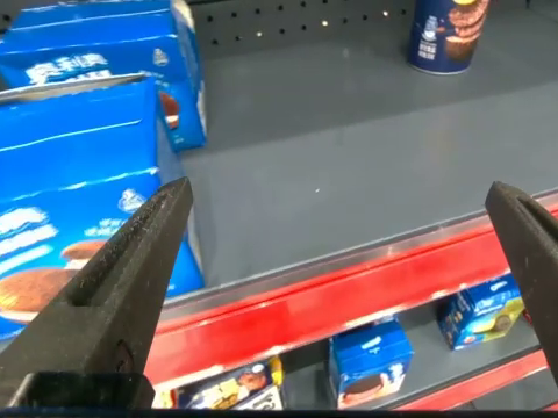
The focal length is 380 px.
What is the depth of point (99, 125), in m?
0.164
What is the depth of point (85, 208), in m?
0.149
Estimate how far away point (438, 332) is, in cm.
58.7
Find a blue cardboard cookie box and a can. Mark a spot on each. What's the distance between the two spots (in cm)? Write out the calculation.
Blue cardboard cookie box: at (484, 309), depth ≈ 50.5 cm
Can: at (450, 19), depth ≈ 32.2 cm
Gap in the image plane ≈ 31.4 cm
Depth gap = 50.5 - 32.2 = 18.3 cm
Distance = √(gap in the image plane² + depth gap²) = √(31.4² + 18.3²) = 36.3 cm
